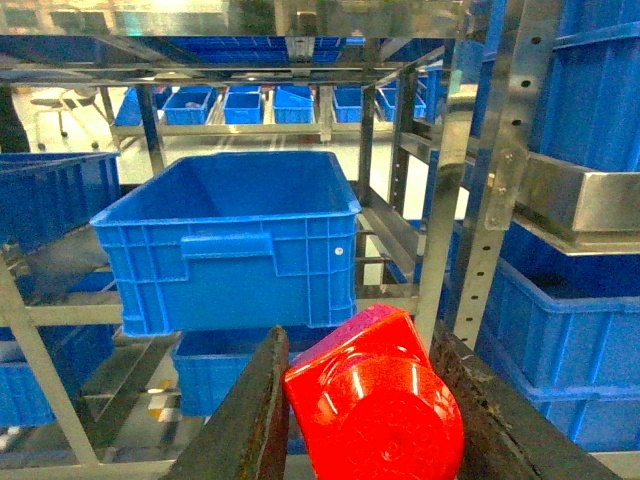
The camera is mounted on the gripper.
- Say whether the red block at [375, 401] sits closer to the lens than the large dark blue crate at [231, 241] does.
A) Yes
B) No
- A
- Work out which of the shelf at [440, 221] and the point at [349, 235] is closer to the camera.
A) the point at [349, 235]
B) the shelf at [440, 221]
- A
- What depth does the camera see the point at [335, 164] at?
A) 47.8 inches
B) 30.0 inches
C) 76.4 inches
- B
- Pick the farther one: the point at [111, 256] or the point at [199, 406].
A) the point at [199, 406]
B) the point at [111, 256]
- A
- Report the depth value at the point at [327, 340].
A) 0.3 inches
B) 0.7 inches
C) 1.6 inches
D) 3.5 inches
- D
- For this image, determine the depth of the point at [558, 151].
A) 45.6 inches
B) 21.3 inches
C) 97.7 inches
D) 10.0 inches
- B
